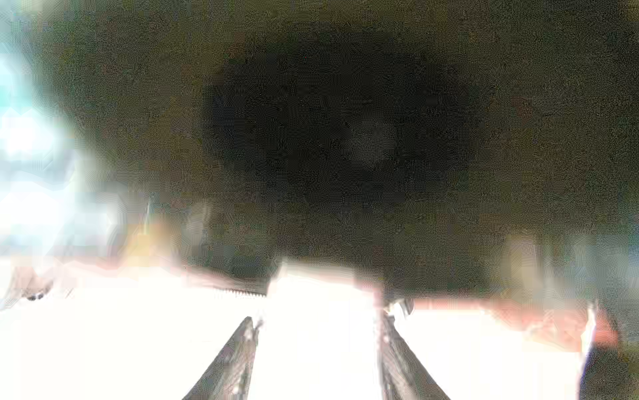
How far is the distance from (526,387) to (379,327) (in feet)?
0.714

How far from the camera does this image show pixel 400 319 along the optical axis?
0.212m

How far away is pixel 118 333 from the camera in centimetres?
22.6

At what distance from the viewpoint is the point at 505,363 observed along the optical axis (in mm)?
199

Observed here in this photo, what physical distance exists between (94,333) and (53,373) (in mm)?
48

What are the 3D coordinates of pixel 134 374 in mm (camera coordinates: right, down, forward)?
(-173, 159, 216)

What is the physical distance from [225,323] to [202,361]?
37 mm

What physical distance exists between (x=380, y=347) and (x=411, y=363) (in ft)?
0.068

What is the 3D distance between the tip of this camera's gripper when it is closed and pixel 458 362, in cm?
19.0

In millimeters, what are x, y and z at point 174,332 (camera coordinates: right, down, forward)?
(-139, 125, 223)

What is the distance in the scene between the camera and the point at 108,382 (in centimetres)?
21.6

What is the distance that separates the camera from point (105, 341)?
22.5 centimetres

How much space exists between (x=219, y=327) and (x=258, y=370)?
5.4 centimetres

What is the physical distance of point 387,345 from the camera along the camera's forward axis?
0.080 m

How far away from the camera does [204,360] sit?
215 millimetres

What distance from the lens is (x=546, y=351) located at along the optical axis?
0.199 meters

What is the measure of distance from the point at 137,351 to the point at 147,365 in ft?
0.054

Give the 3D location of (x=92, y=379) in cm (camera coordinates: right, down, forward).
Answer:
(-21.5, 16.4, 21.7)

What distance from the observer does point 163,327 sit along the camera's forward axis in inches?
8.83
